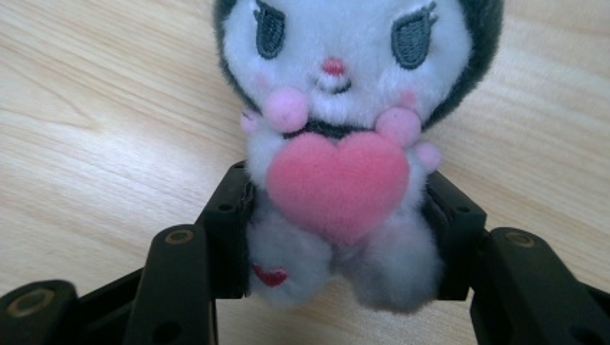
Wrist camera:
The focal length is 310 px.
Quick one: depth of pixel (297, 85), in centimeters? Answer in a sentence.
Looking through the camera, pixel (297, 85) is about 6.5 centimeters away.

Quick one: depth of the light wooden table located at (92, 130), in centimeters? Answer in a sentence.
Looking through the camera, the light wooden table located at (92, 130) is about 11.4 centimeters away.

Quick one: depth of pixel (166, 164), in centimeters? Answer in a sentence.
Looking through the camera, pixel (166, 164) is about 11.6 centimeters away.

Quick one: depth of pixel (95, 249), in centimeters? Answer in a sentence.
Looking through the camera, pixel (95, 249) is about 11.9 centimeters away.

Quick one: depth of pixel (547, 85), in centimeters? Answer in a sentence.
Looking through the camera, pixel (547, 85) is about 12.0 centimeters away.

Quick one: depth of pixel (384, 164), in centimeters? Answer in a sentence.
Looking through the camera, pixel (384, 164) is about 6.5 centimeters away.

